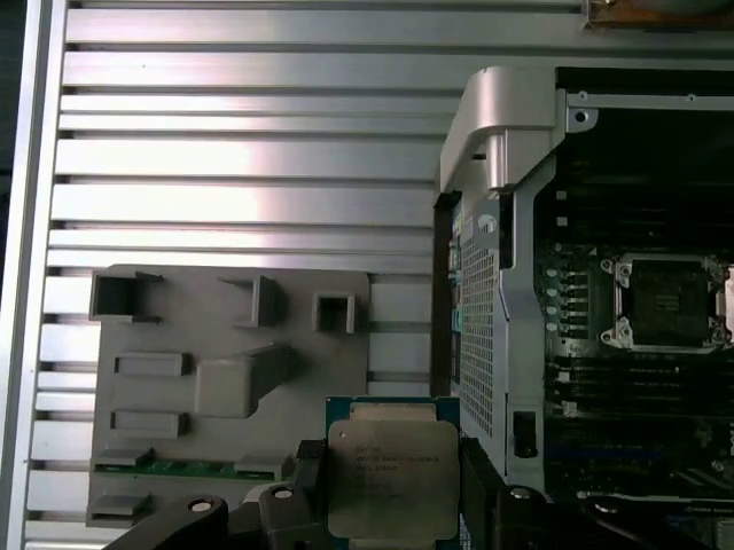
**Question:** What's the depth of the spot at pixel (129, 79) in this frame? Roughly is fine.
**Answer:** approx. 16 inches

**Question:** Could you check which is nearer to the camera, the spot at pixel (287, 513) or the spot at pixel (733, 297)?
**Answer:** the spot at pixel (287, 513)

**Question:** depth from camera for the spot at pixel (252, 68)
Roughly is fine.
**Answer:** approx. 15 inches

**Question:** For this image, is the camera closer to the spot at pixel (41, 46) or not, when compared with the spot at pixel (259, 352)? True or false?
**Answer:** false

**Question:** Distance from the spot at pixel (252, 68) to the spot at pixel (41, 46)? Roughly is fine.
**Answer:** approx. 8 inches

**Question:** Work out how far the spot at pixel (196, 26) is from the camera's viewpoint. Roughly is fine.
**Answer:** approx. 16 inches

